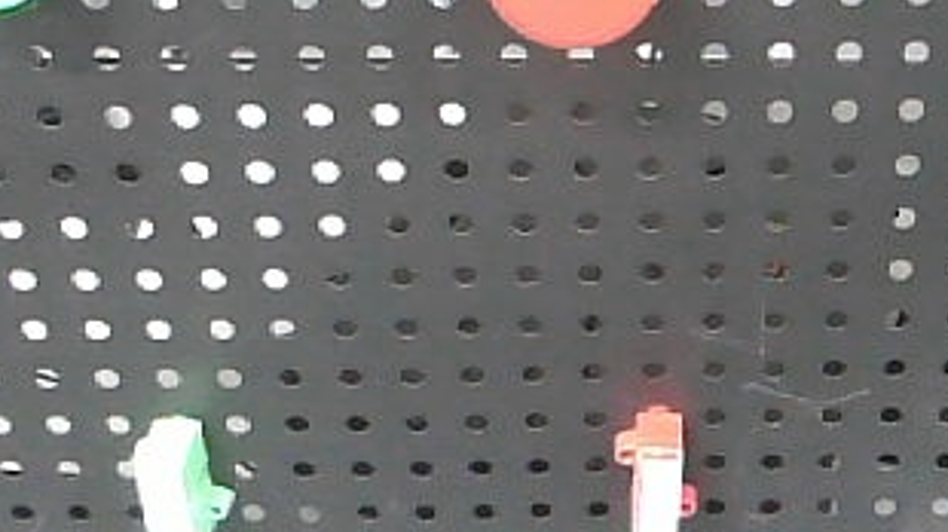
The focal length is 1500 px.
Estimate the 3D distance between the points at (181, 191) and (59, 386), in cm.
7.6
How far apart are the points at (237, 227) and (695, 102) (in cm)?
11.9
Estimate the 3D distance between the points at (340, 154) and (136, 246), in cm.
6.2
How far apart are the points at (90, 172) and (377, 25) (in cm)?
8.4
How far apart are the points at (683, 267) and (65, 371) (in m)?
0.17
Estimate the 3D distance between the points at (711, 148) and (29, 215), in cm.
17.0
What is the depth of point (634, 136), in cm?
36.5
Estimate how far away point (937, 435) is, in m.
0.41
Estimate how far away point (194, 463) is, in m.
0.39
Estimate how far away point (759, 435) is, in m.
0.41
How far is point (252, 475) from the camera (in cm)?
41.1
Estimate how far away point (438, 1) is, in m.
0.35
